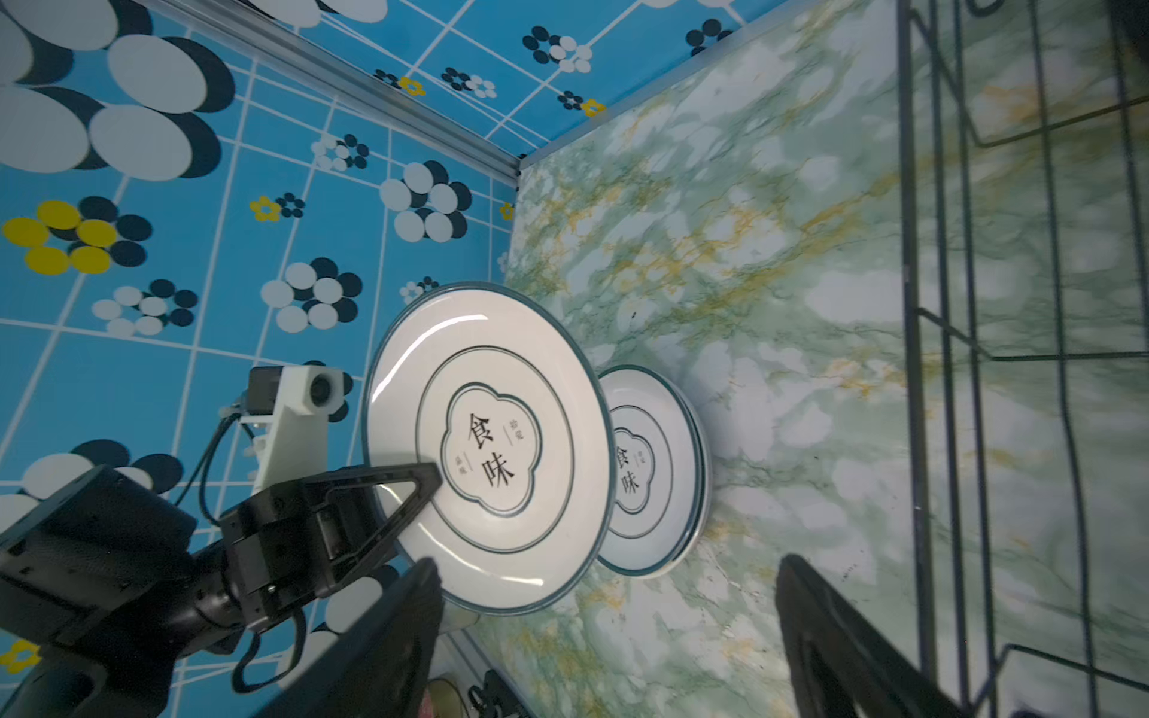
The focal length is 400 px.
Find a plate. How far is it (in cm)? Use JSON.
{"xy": [485, 399], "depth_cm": 23.9}
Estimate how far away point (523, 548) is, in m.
0.23
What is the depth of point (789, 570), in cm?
8.6
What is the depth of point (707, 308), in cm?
37.2
